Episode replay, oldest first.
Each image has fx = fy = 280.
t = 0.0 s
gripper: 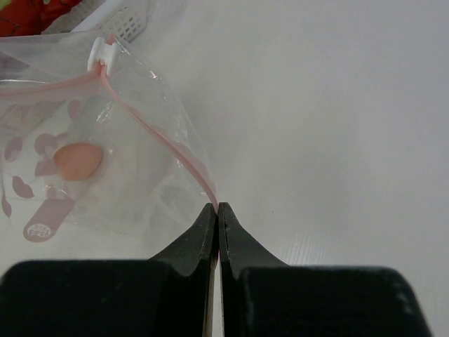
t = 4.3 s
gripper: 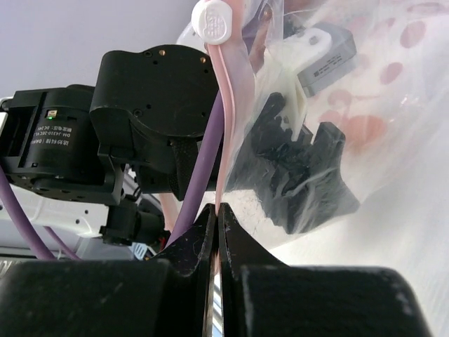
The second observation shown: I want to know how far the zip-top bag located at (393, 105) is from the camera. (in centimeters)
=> 36.9 centimetres
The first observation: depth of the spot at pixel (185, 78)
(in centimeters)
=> 39.5 centimetres
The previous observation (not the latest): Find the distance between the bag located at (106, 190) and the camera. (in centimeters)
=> 34.8 centimetres
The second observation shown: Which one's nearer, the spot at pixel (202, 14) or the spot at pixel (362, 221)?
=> The spot at pixel (202, 14)
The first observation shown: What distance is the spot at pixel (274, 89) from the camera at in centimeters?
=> 38.2 centimetres
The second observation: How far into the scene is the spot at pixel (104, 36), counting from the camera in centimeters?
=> 66.9 centimetres
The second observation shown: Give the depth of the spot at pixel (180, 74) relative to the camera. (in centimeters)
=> 14.9 centimetres
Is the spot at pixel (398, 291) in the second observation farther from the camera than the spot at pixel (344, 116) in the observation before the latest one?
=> No
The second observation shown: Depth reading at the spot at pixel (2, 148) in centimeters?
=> 18.3 centimetres
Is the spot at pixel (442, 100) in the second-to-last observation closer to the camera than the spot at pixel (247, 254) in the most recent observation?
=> No
